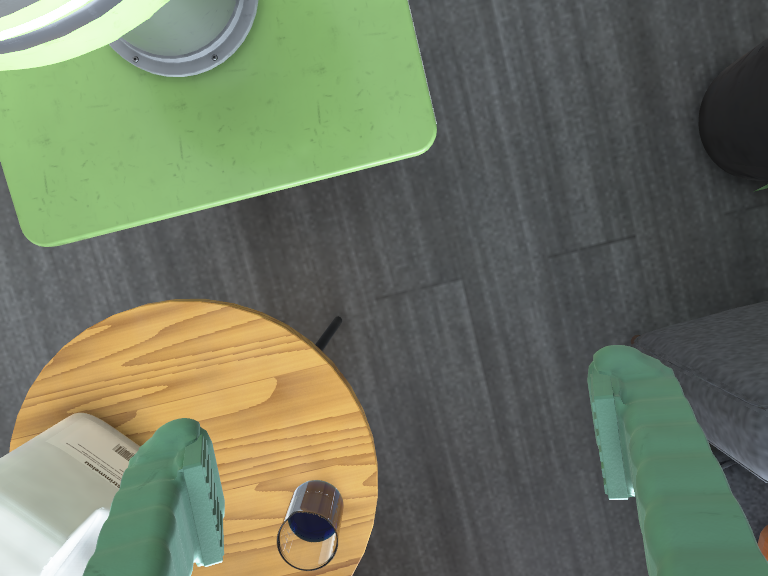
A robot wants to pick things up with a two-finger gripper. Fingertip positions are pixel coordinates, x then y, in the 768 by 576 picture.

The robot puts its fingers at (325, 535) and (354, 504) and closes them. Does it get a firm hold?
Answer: Yes

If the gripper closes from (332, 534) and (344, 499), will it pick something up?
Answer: Yes

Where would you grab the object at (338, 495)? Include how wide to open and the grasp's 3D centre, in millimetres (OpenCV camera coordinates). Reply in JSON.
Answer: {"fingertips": [[281, 500], [350, 514]], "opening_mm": 83, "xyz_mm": [-81, 260, 746]}

